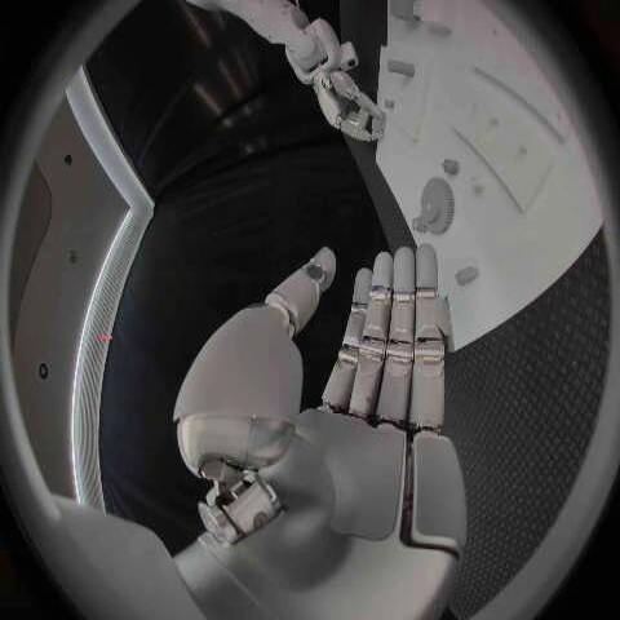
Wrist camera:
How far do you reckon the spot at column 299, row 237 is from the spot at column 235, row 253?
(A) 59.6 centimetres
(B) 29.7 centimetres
(B)
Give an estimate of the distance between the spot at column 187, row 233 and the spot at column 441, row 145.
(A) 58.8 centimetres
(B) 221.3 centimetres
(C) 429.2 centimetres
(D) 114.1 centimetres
(D)
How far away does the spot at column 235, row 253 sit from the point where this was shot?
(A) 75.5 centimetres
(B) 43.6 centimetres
(A)
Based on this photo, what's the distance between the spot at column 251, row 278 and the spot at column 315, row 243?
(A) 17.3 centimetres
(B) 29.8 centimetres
(B)
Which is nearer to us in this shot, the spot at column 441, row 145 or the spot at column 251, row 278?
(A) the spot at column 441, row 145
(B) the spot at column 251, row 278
(A)
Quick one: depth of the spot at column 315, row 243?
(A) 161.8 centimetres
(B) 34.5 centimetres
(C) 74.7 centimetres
(C)
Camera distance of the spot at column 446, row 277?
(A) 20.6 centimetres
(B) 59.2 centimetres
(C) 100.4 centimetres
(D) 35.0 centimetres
(A)
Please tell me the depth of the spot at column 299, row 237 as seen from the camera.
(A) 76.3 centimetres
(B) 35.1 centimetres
(A)
